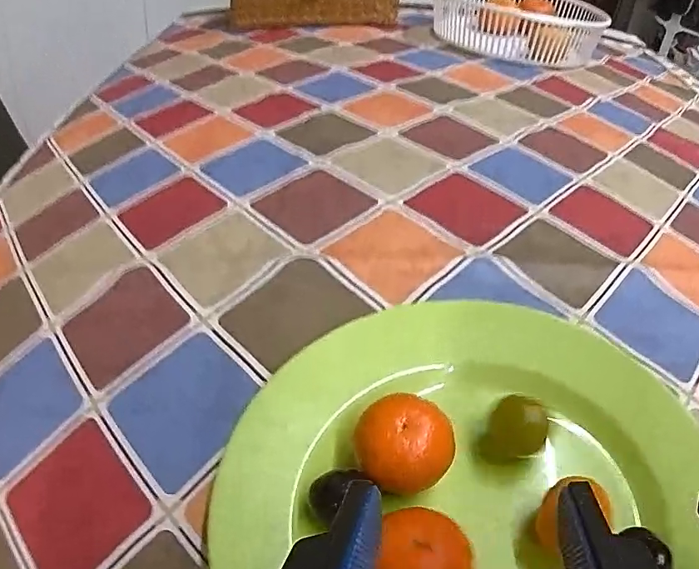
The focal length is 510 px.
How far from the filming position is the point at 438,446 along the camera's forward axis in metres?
0.182

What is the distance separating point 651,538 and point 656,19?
208.8 cm

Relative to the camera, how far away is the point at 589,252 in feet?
1.030

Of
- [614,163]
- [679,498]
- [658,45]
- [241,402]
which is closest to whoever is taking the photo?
[679,498]

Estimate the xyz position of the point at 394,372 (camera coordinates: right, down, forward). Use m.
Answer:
(0.020, 0.040, 0.229)

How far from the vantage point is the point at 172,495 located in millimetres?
201

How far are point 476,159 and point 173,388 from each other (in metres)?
0.287

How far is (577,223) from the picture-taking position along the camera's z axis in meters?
0.337

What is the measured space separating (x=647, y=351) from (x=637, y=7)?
6.877 ft

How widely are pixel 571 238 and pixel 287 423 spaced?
0.229 meters

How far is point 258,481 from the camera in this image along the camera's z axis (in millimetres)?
188

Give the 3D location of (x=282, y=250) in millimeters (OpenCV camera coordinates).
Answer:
(-42, -21, 315)

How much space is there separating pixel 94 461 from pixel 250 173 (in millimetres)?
238

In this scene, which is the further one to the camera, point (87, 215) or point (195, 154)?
point (195, 154)

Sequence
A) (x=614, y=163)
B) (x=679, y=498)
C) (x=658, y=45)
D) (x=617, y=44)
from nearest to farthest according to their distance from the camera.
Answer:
1. (x=679, y=498)
2. (x=614, y=163)
3. (x=617, y=44)
4. (x=658, y=45)

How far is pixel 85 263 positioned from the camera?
0.317 m

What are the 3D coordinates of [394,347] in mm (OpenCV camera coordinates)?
(21, 29, 236)

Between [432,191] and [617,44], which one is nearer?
[432,191]

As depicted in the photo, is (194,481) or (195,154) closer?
(194,481)

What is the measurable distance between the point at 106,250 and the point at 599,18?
69.3 centimetres

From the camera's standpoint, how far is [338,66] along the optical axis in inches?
22.11

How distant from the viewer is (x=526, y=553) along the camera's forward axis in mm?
172

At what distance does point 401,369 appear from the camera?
230 millimetres
